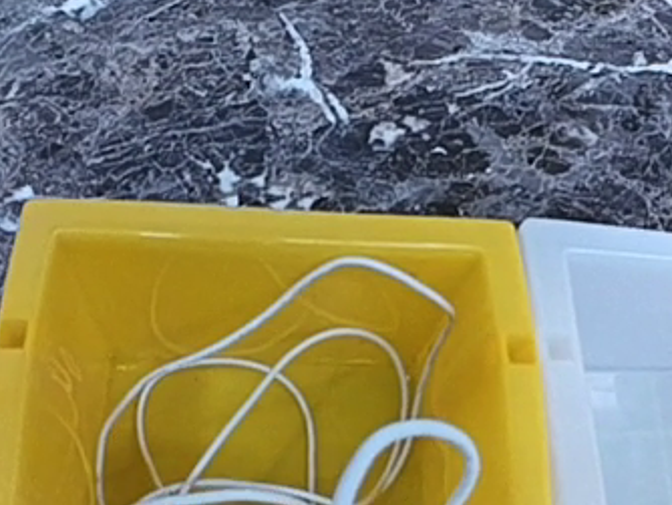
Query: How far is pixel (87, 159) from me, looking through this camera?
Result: Depth: 25.5 cm.
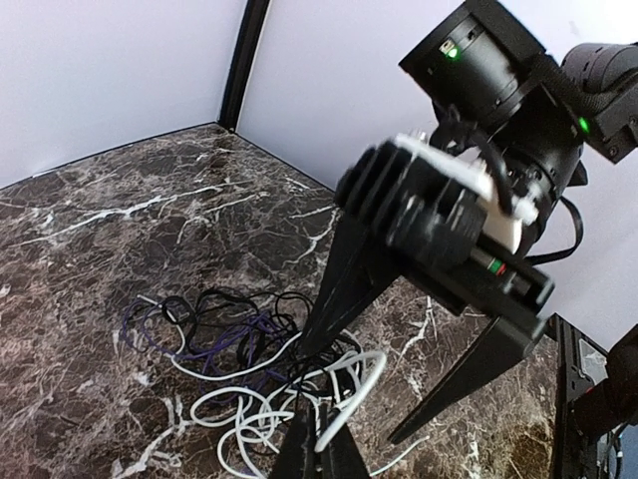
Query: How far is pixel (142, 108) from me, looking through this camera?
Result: Depth: 48.6 cm.
